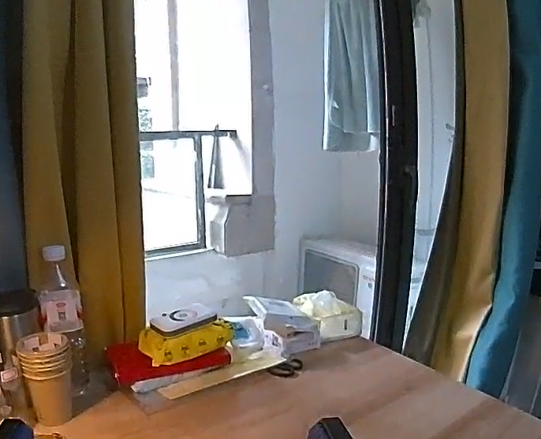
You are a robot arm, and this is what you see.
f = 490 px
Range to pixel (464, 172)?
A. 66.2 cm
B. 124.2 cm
B
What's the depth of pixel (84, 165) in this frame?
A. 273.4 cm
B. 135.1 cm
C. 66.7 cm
C
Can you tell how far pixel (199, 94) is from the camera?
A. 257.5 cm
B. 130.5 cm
A
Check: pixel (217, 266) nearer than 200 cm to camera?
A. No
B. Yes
A
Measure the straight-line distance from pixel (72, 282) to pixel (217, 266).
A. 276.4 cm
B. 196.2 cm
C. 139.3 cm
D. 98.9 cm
B
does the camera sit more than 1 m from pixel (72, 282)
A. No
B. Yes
A
